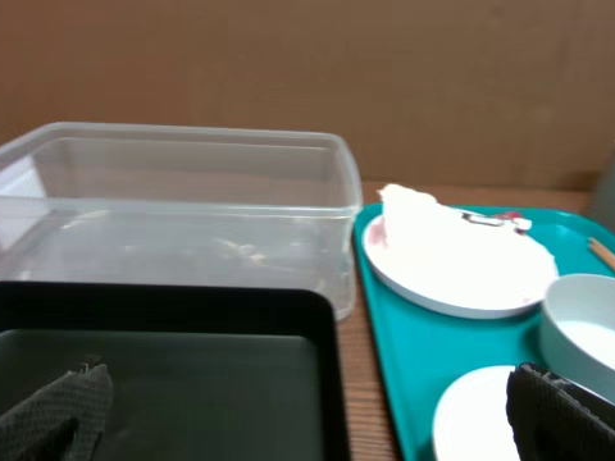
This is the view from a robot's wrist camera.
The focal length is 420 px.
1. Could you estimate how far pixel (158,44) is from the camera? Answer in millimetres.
537
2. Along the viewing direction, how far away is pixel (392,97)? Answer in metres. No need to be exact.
0.56
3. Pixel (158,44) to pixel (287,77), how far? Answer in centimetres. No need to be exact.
17
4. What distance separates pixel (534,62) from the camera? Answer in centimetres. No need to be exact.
54
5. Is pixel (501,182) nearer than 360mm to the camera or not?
no
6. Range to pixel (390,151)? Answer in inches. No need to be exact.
24
